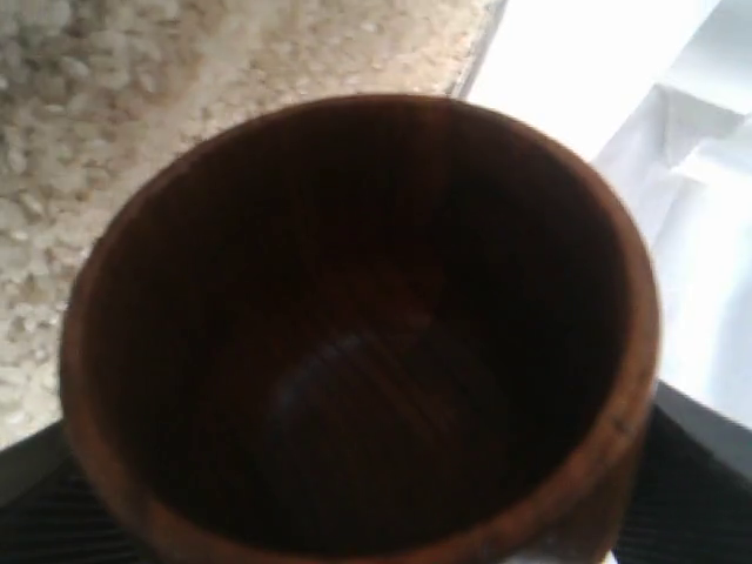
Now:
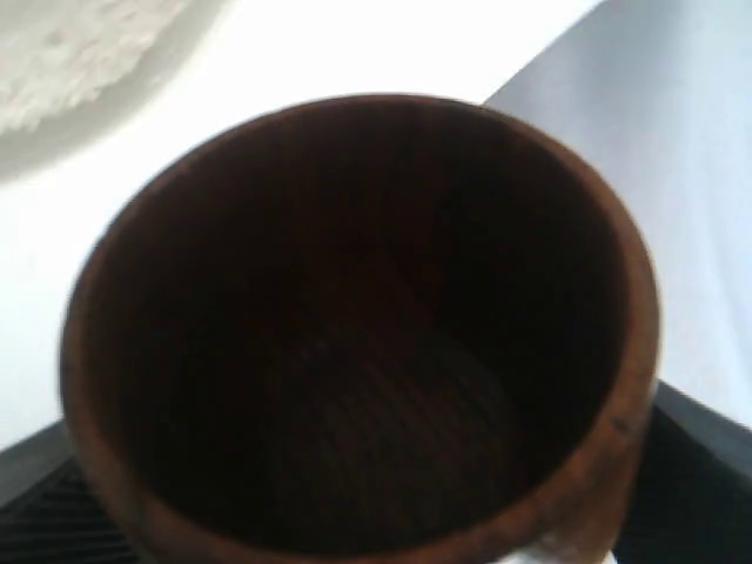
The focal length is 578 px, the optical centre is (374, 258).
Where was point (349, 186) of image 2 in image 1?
moved
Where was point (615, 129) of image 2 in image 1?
hidden
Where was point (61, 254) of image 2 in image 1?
out of view
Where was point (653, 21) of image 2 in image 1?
hidden
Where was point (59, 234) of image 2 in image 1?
out of view
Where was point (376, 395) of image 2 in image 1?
moved
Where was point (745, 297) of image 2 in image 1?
out of view
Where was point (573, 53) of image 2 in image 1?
hidden
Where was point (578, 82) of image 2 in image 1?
hidden
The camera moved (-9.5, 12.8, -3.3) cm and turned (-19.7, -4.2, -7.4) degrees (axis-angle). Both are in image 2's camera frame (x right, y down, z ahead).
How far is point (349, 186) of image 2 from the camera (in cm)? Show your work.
Match in image 1: it moved, so can't triangulate
Depth by eye ~ 11.5 cm
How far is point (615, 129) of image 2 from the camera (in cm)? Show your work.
Match in image 1: hidden, so can't triangulate
Depth by eye ~ 63.5 cm
